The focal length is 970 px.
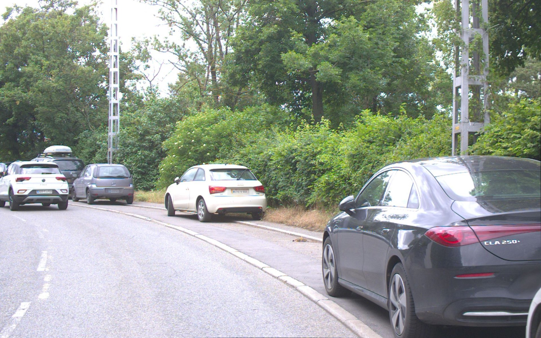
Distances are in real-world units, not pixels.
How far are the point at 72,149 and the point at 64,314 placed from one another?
30514mm

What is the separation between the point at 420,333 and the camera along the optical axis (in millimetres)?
7251

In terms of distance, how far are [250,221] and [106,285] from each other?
38.7 ft

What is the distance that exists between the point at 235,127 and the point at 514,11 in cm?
2060

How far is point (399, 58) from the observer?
28051 mm

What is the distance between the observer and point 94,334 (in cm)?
853

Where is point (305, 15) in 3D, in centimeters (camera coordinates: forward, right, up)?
(2946, 111, 455)

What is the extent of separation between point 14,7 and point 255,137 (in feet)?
83.8

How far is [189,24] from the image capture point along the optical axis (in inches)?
1879

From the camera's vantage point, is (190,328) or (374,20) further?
(374,20)

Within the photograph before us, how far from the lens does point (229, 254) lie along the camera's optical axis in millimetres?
15884

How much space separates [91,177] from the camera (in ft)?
114

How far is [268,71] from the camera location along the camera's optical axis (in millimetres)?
29534

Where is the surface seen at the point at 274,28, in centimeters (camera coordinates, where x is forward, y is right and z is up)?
(2808, 17, 397)

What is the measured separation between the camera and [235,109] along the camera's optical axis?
136ft

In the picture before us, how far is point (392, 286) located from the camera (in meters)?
8.20

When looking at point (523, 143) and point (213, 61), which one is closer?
point (523, 143)

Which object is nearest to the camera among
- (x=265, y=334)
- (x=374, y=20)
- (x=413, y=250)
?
(x=413, y=250)

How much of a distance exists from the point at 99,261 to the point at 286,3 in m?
15.0

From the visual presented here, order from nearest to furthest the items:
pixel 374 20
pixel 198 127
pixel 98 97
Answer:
1. pixel 374 20
2. pixel 198 127
3. pixel 98 97

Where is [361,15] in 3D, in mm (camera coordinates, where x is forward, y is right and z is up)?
(30595, 2953, 4711)

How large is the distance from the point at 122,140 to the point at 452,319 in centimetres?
3329

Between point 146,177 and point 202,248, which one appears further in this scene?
point 146,177
